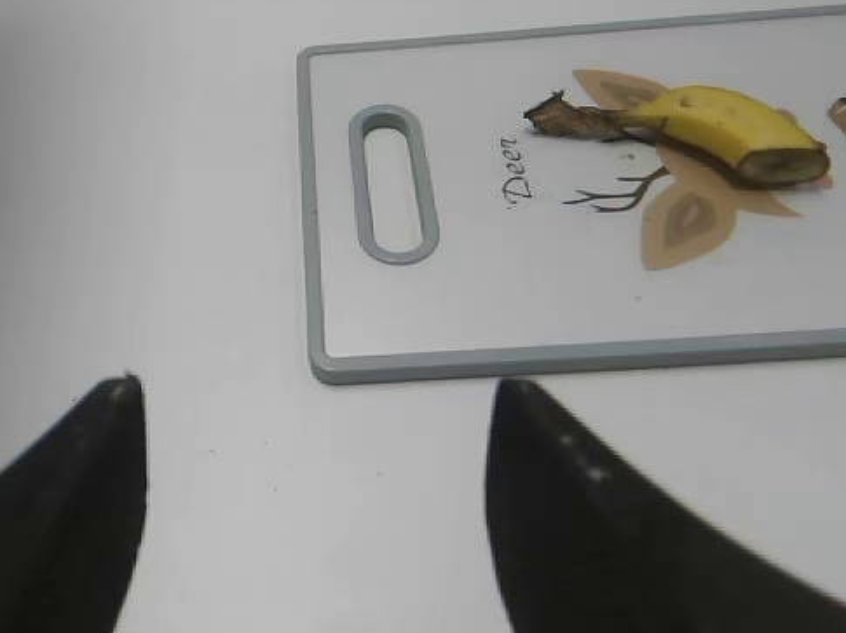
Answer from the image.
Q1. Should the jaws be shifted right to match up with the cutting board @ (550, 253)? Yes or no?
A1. Yes

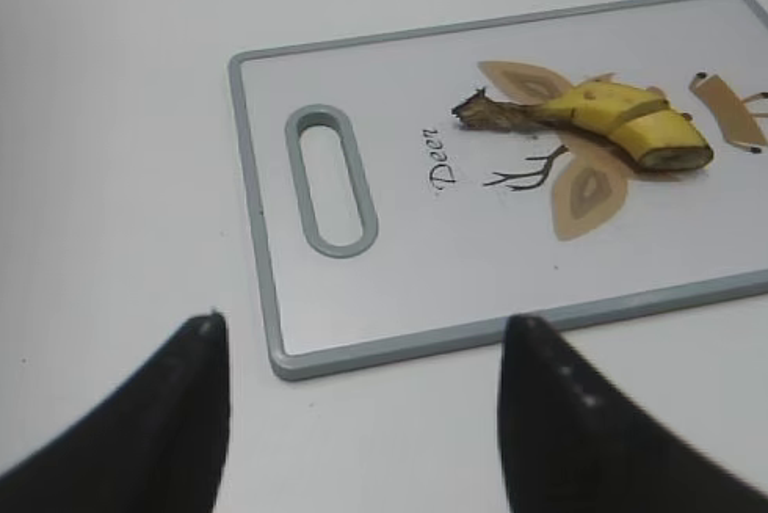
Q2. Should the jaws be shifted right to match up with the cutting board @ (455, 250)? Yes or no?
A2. Yes

